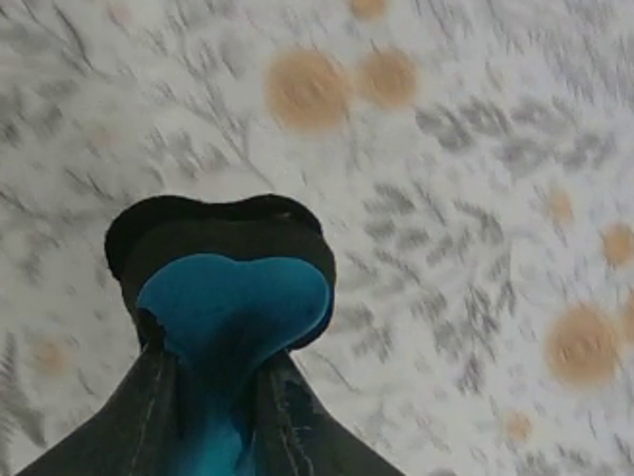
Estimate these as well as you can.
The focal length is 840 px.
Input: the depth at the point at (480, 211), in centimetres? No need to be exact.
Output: Around 41 cm
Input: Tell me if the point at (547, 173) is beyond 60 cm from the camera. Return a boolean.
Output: False
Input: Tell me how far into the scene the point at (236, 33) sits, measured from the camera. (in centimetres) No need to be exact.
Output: Around 37 cm
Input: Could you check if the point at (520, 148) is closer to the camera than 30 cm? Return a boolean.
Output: False
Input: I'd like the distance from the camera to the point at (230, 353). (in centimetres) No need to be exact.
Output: Around 13 cm
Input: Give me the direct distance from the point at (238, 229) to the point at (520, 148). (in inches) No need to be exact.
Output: Around 12 in
